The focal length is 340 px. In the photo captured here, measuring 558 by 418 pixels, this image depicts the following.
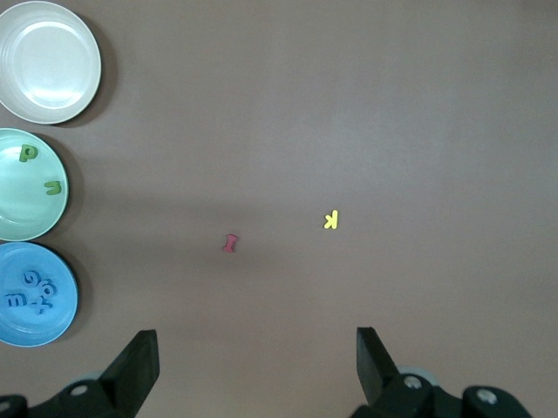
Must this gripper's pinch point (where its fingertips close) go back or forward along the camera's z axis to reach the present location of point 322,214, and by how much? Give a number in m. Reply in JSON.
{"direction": "forward", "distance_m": 0.444}

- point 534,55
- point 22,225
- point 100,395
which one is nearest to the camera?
point 100,395

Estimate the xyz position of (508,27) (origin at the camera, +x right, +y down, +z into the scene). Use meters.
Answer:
(0.387, -0.311, 0.568)

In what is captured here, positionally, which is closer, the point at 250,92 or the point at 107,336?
the point at 250,92

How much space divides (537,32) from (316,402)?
0.771 meters

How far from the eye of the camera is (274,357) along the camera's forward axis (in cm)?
63.9

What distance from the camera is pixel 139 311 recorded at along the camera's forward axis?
2.083 ft

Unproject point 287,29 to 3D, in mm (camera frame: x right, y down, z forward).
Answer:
(11, -312, 576)

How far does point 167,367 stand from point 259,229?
324 millimetres

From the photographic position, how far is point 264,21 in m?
0.576

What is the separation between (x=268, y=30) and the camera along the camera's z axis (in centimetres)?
57.7

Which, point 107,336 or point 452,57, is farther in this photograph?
point 107,336

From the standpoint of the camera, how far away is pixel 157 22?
0.580 m

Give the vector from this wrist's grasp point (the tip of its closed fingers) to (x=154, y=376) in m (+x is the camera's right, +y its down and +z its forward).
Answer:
(-0.044, 0.013, -0.019)

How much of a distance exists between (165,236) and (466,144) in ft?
1.848

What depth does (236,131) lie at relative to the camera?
1.955ft

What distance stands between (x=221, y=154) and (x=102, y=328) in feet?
1.328

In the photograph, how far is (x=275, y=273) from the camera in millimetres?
620

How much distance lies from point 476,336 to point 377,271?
8.97 inches

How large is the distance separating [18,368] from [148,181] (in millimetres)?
454

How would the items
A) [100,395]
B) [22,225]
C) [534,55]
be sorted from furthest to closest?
[22,225] > [534,55] > [100,395]

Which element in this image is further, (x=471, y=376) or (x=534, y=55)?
(x=471, y=376)

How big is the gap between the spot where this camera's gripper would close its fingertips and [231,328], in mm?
505

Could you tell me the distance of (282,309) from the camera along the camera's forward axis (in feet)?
2.060

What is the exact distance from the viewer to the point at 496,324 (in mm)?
622

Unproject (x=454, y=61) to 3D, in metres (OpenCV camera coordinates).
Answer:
(0.299, -0.257, 0.575)

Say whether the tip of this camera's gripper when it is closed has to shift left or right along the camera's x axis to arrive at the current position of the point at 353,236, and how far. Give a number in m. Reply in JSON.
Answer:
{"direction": "right", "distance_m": 0.142}
